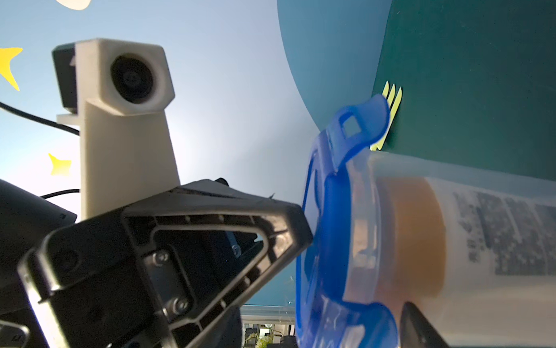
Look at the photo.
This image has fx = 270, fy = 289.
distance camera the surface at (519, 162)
The range from the camera to the surface at (519, 162) is 16.4 centimetres.
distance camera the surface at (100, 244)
The range from the camera to the surface at (100, 244) is 12.2 centimetres.
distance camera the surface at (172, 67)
The range from the camera to the surface at (172, 67) is 54.7 centimetres.
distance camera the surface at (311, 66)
The range from the camera to the surface at (311, 66) is 52.0 centimetres.
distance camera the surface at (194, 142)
The range from the camera to the surface at (194, 142) is 60.9 centimetres.
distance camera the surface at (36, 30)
The range from the camera to the surface at (36, 30) is 53.6 centimetres.
